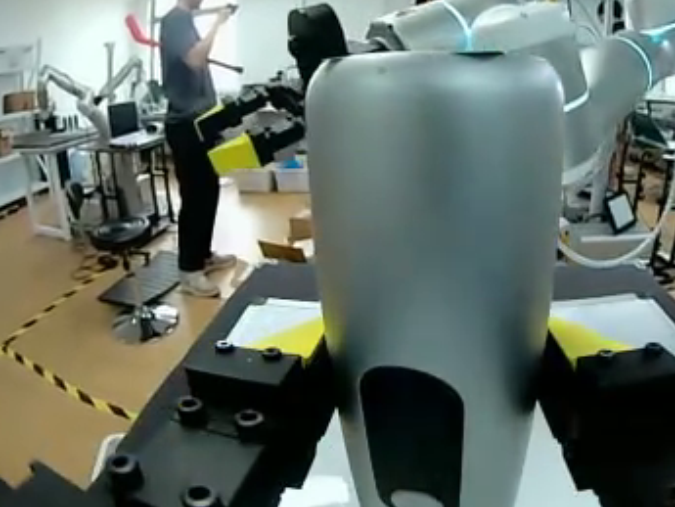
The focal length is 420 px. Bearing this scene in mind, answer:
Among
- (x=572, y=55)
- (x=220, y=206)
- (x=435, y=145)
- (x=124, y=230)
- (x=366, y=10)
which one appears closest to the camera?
(x=435, y=145)

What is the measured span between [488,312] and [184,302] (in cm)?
228.2

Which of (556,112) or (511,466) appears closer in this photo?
(556,112)

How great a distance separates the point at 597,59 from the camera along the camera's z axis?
1.182 feet

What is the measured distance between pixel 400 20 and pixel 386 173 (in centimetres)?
35.3

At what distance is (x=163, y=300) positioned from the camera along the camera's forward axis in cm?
218.0

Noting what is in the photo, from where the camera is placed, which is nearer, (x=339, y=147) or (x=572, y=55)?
(x=339, y=147)

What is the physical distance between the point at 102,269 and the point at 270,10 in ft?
12.936

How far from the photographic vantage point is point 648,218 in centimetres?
232.1

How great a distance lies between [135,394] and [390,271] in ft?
5.775

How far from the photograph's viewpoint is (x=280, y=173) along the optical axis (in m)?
3.854

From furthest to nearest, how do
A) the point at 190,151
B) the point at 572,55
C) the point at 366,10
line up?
1. the point at 366,10
2. the point at 190,151
3. the point at 572,55

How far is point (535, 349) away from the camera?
0.277ft

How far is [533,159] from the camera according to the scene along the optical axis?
66 mm

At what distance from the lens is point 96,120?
101.27 inches

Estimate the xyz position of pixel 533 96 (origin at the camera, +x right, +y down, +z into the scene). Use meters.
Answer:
(0.033, -0.027, 0.062)

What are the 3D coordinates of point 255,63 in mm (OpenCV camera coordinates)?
(-1190, -2405, 4997)

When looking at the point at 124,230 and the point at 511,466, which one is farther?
the point at 124,230

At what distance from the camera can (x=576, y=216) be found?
1967mm

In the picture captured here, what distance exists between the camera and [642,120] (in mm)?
1714

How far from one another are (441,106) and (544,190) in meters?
0.026

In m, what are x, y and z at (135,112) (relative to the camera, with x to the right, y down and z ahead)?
(-1.477, -0.881, 2.565)
